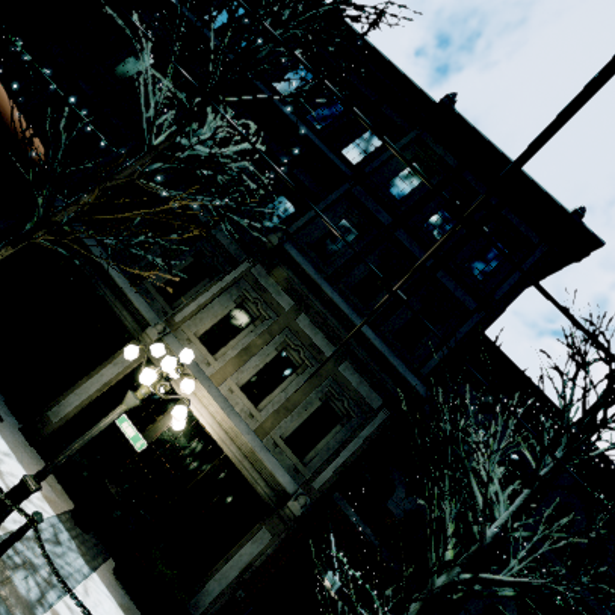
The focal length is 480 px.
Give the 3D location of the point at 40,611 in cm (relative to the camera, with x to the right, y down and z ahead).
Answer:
(-367, 410, 721)

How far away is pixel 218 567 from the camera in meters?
10.8

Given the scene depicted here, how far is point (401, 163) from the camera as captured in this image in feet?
46.4

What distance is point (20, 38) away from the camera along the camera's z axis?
13814 mm

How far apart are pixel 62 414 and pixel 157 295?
3.41 metres

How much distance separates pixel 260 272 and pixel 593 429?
7982 mm

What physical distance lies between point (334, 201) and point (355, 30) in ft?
20.3

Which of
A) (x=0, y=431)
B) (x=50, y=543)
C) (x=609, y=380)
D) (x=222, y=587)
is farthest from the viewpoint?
(x=222, y=587)

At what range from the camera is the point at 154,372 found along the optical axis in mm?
7368

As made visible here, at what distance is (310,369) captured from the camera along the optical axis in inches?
483

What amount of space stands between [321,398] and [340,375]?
72cm

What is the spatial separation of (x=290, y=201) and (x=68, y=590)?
9.98m

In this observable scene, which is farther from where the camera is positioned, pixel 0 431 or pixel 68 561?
pixel 0 431

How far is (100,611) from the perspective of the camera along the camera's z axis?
28.8 feet

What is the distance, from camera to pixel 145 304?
12167 millimetres

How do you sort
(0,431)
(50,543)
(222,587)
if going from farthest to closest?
(222,587) > (0,431) > (50,543)

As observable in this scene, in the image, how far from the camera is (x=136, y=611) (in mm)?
10068

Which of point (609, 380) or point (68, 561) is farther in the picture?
point (68, 561)

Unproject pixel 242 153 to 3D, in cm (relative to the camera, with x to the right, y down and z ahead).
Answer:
(-192, -463, 1387)

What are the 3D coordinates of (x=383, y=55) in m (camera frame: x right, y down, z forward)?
(2.42, -8.11, 14.56)

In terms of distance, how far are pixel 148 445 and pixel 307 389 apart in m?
3.80

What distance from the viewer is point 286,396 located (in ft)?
39.5
